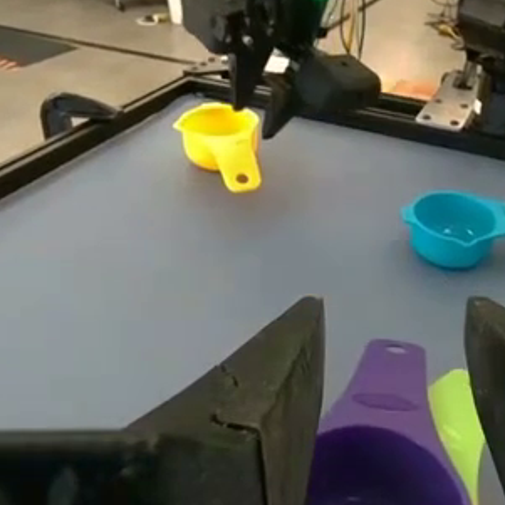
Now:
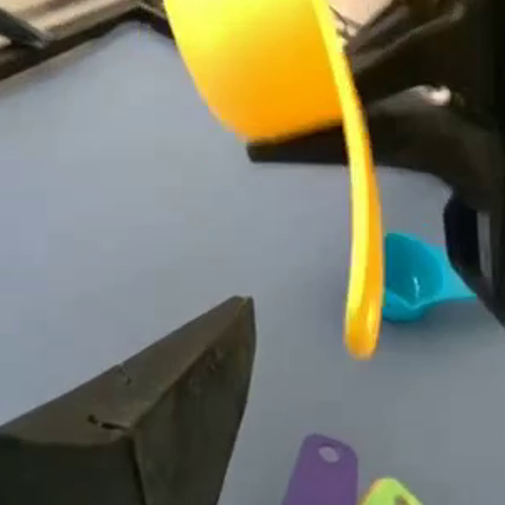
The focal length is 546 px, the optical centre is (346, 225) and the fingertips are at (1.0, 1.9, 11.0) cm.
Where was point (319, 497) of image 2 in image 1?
[388, 380]
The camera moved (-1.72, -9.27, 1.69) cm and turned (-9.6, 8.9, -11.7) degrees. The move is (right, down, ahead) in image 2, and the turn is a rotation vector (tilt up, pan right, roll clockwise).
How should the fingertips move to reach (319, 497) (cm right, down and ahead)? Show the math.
Same point in image 1: (388, 380)
Lens distortion: small
With the camera's turn undone = (388, 380) rotated by (9.6, -8.9, 11.7) degrees = (281, 282)
Shift in y = 282 - 497 = -215 px
Pixels from centre = 282 - 225 = 57 px
Depth = (focal length * move down - pixels from centre * move ahead) / shift = (546 * (-9.27) - 57 * 1.69) / (-215) = (-5061.42 - 96.33) / (-215) = -5157.75 / (-215) = 24.0 cm
Right of the camera = (x - centre x) * depth / focal length = (319 - 346) * 24.0 / 546 = -1.2 cm
Down from the camera = (y - centre y) * depth / focal length = (497 - 225) * 24.0 / 546 = 12.0 cm
From the fingertips = (right, down, depth) - fingertips = (-1.2, 12.0, 24.0) - (1.0, 1.9, 11.0) = (-2.2, 10.1, 13.0) cm
Between the fingers? no
